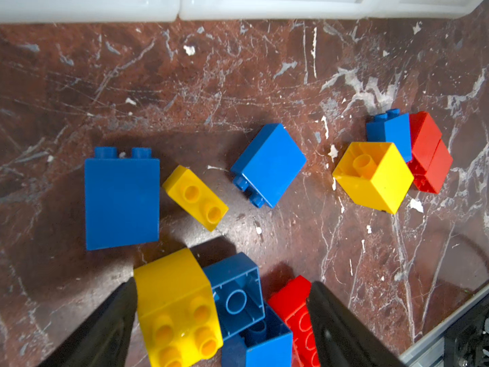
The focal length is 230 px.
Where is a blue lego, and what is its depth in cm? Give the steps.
Pixel: (121, 181)
Edge pixels: (121, 158), (123, 245)
Apparent size = √((123 - 121)² + (245 - 158)²) = 87 px
Physical size ≈ 3.8 cm
Depth = focal length · physical size / apparent size = 230 · 3.8 / 87 = 10.0 cm
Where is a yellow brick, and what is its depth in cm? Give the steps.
Pixel: (176, 307)
Edge pixels: (138, 319), (214, 302)
Apparent size = √((214 - 138)² + (319 - 302)²) = 78 px
Physical size ≈ 3.1 cm
Depth = focal length · physical size / apparent size = 230 · 3.1 / 78 = 9.1 cm
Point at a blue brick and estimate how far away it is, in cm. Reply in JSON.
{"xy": [233, 274], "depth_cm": 12.5}
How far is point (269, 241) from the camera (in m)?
0.161
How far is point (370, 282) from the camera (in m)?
0.212
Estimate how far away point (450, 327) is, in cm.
28.4
